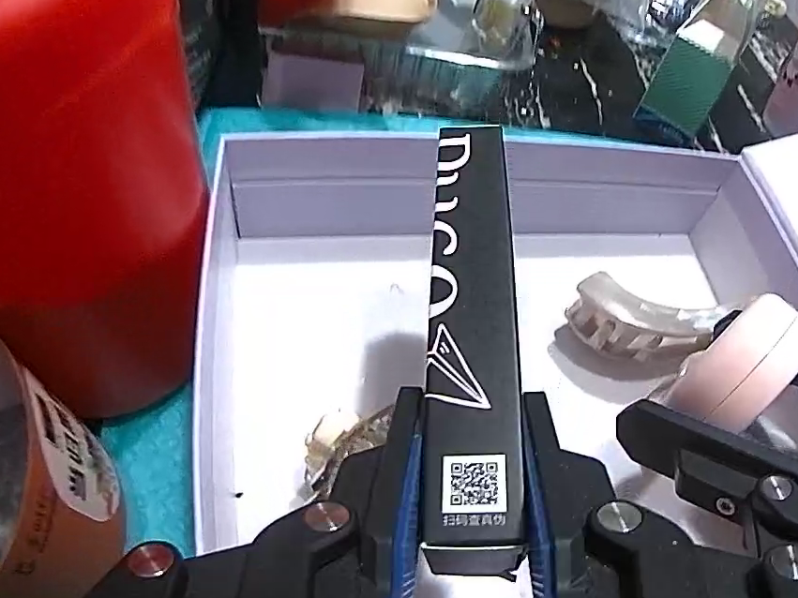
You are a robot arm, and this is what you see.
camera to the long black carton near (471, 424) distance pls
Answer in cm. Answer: Depth: 10.2 centimeters.
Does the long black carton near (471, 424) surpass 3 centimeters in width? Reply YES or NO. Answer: NO
